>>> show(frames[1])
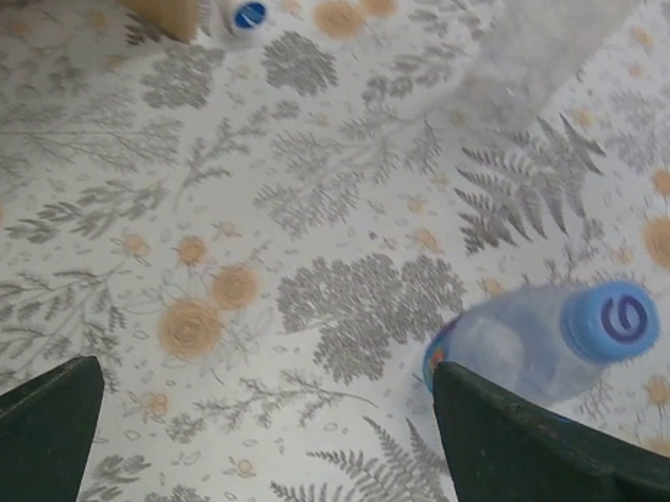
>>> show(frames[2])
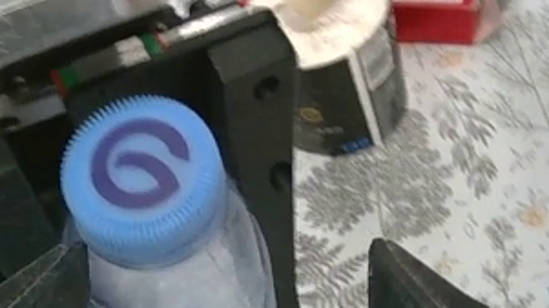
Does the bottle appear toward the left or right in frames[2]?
left

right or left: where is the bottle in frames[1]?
right

